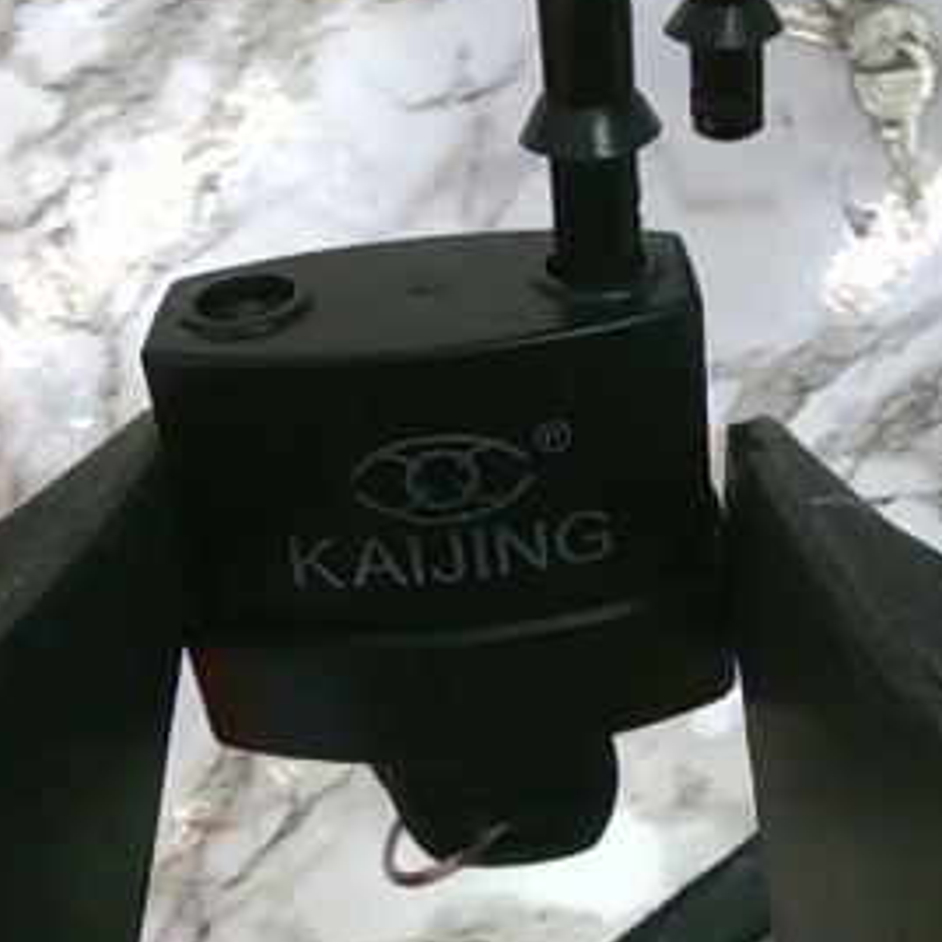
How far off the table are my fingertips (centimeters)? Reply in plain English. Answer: The tool tip's height over the table is 18.3 cm.
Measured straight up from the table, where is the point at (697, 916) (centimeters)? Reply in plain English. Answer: Measured up from the table, the point at (697, 916) is at 0.0 cm.
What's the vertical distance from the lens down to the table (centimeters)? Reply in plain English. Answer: The lens's height over the table is 32.8 cm.
